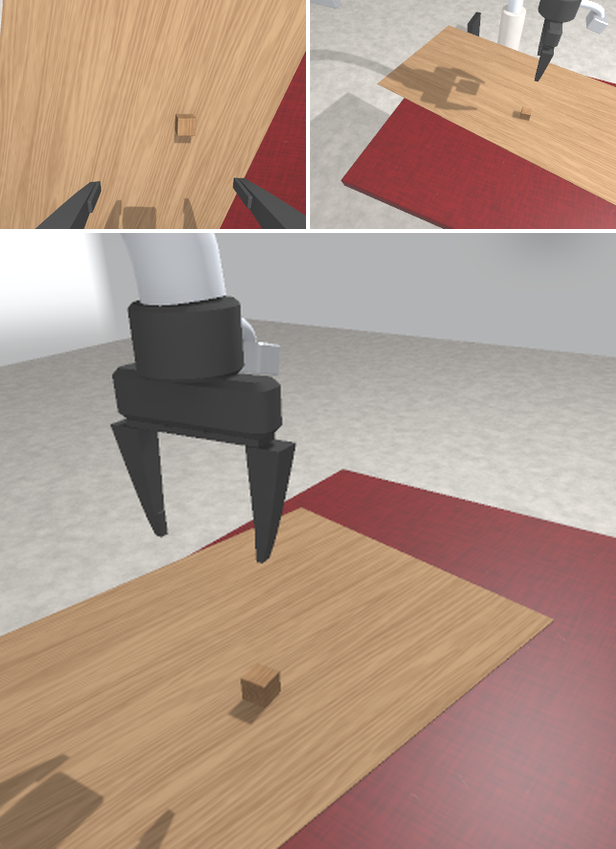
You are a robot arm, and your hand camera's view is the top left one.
Input: gripper has to go right for the cube? True or false?
Output: True
Input: Distance the end effector must still advance to draw even with the cube? Tell me briefly.
Output: Something like 4.4 inches.
Input: Vertically, in the gripper's view, how far is the cube from the jaws' center line? Tell me briefly.
Output: Offset is 0.3 inches up.
